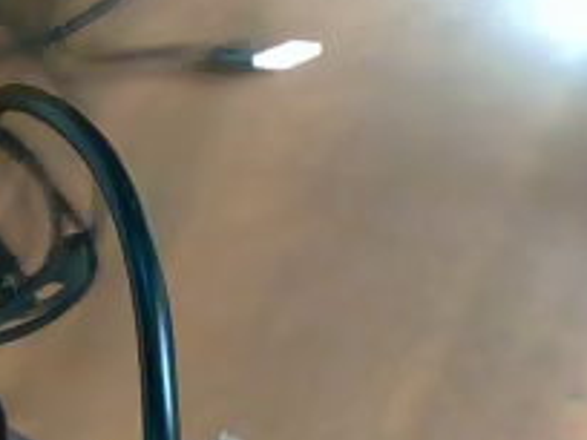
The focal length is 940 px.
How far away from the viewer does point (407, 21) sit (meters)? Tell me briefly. From the viewpoint of this photo, point (407, 21) is 0.374 meters away.
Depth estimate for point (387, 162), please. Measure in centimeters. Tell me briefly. Point (387, 162) has a depth from the camera of 37.4 centimeters.
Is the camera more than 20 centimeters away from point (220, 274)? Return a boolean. true
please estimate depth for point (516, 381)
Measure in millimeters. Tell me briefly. In camera coordinates, point (516, 381) has a depth of 388 millimeters.
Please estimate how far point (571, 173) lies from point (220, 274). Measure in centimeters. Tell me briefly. As the crow flies, point (571, 173) to point (220, 274) is 14.7 centimeters.
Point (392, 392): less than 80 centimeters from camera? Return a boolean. true
